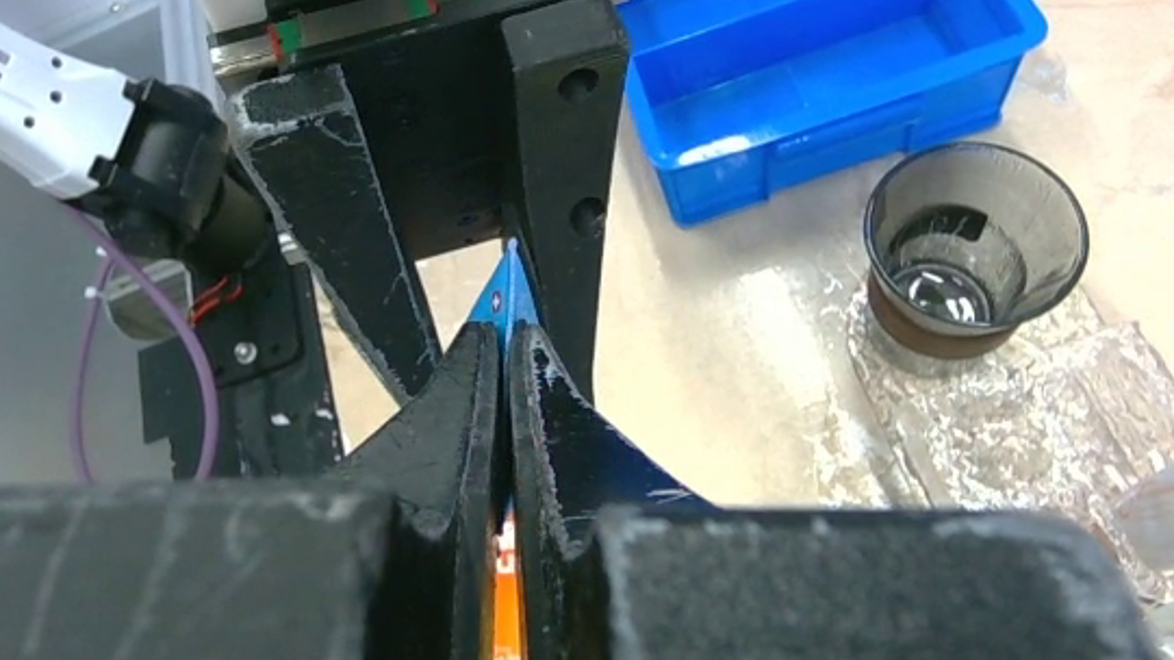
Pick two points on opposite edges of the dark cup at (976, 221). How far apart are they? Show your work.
True size ≈ 9.0 cm
Opposite edges: (976, 144), (976, 354)
Apparent size = 354 − 144 = 210 px
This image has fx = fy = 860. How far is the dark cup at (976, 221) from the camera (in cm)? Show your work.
Distance = focal length × true size / apparent size = 860 × 9.0 / 210 = 36.9 cm
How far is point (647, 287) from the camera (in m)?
0.494
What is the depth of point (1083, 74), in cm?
47.2
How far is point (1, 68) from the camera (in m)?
0.406
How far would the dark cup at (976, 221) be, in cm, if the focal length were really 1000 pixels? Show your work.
Distance = focal length × true size / apparent size = 1000 × 9.0 / 210 = 42.9 cm
